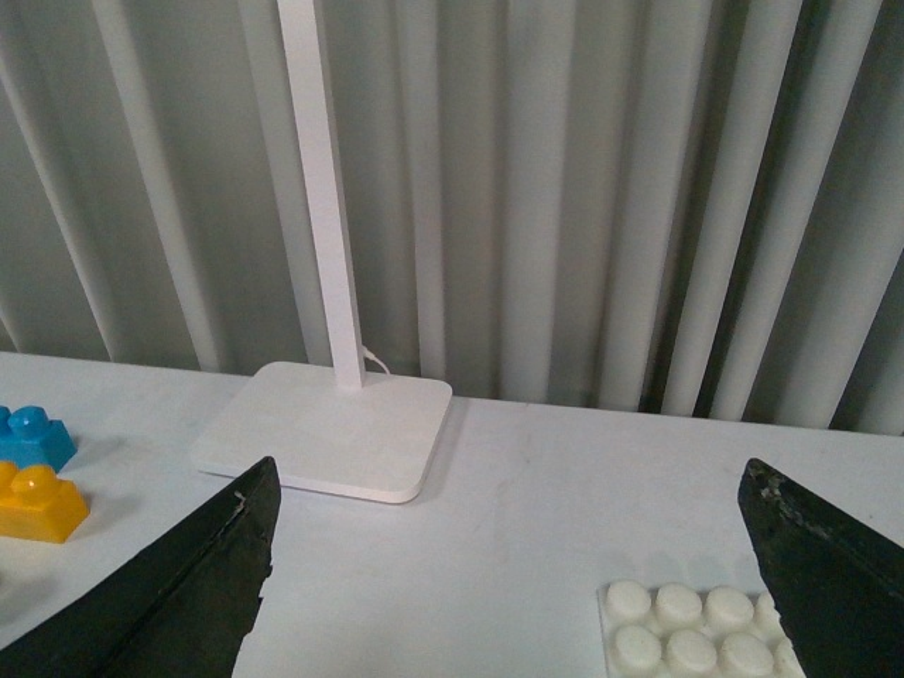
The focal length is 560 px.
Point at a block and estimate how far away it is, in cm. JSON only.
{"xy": [43, 507], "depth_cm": 40.0}
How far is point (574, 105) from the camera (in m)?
0.483
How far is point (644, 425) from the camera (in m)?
0.536
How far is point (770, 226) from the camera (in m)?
0.473
